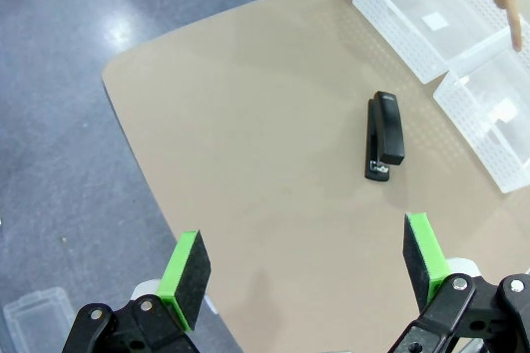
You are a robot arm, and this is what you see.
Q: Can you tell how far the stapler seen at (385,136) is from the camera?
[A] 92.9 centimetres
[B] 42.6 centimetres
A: [B] 42.6 centimetres
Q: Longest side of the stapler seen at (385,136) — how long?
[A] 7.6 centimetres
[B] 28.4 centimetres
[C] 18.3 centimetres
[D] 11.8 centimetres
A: [D] 11.8 centimetres
